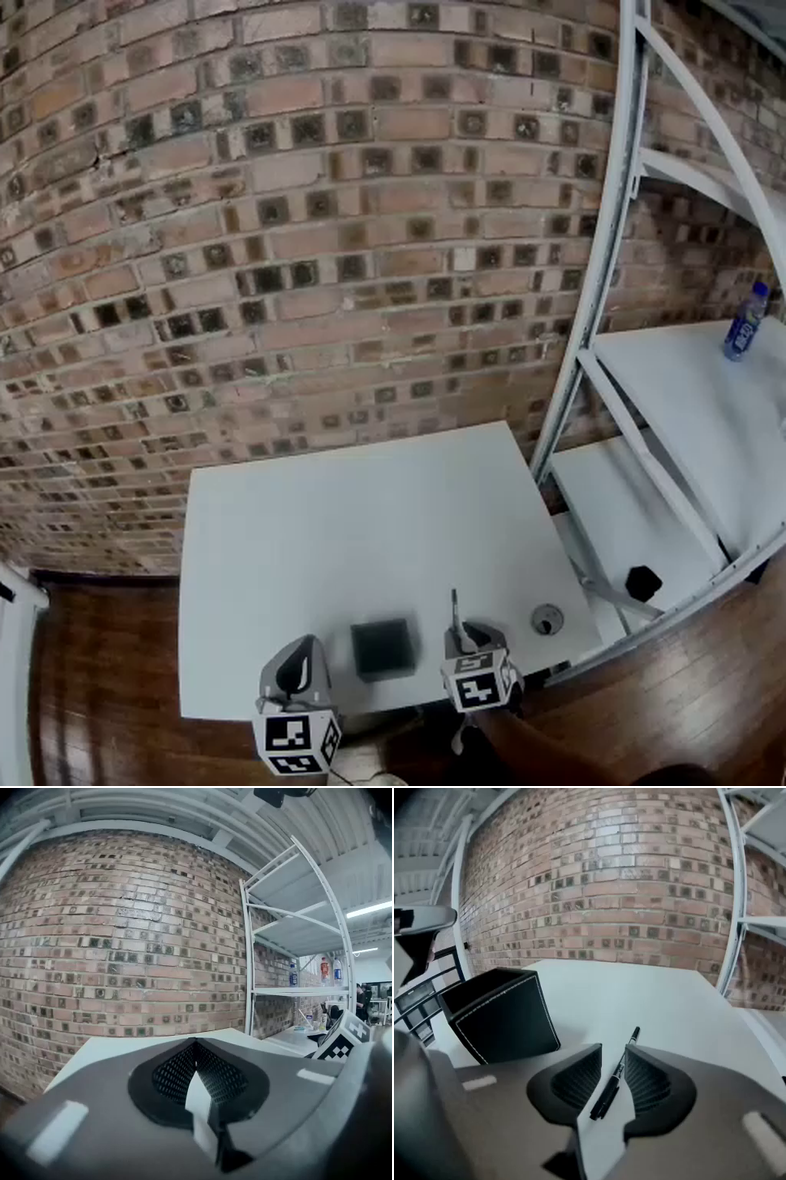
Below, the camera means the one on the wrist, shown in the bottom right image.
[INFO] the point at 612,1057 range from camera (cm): 16.2
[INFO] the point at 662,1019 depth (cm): 21.1
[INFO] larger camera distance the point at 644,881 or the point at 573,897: point at 573,897
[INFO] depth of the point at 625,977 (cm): 39.8
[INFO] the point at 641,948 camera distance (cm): 47.7
